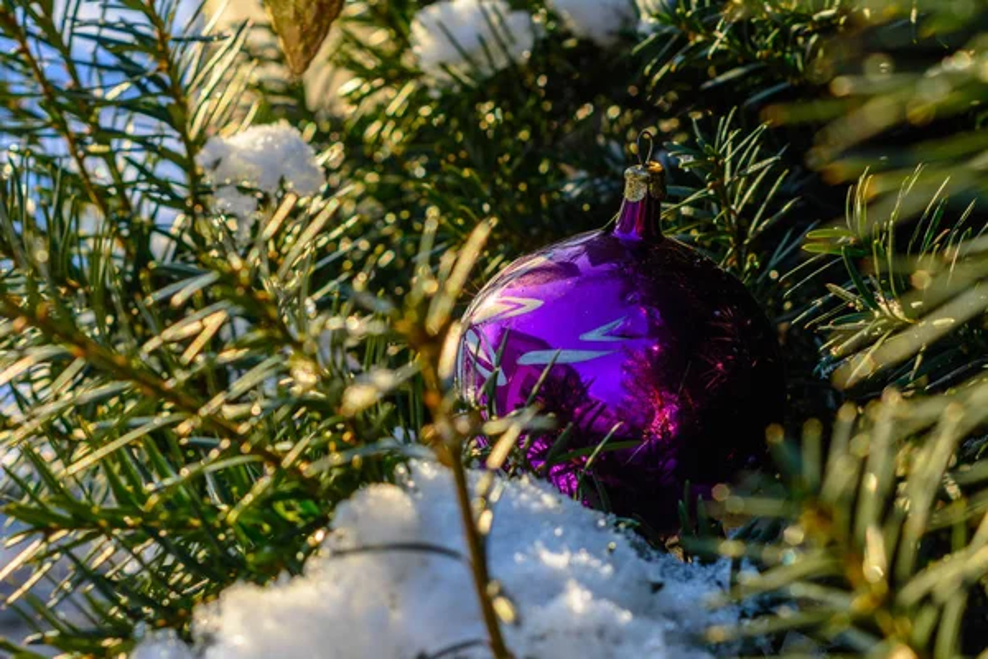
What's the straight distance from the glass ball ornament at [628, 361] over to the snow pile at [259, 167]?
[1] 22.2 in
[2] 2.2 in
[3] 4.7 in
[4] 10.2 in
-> 3
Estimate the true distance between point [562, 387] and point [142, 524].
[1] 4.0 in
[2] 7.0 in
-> 1
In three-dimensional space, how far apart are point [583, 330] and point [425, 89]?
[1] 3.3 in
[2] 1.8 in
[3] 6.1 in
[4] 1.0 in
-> 3
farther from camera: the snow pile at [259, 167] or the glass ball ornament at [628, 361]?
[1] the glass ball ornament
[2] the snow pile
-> 2
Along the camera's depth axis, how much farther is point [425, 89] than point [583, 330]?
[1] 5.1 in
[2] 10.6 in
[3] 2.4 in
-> 1
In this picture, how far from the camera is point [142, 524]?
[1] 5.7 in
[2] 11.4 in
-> 2
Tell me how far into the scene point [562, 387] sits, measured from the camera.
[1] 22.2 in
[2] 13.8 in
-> 2
